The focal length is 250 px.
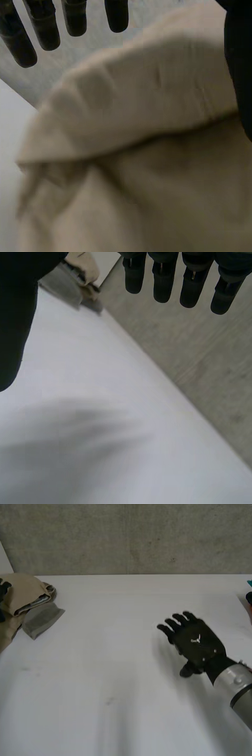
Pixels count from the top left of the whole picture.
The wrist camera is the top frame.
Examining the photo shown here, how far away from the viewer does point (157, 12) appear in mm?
492

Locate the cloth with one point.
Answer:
[160, 189]

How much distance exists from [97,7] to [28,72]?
0.600 ft

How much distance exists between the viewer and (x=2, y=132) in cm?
40.1

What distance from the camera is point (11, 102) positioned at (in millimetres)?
443

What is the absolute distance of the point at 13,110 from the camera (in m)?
0.431

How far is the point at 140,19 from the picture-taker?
1.611 feet

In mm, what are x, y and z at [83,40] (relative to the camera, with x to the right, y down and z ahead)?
(-84, -167, 483)

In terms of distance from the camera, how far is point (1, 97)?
433mm

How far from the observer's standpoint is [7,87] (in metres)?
0.464

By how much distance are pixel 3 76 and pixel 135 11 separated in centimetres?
28.8

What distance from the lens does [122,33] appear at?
49.2 centimetres

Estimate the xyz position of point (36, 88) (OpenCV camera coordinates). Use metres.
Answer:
(-0.178, -0.074, 0.492)
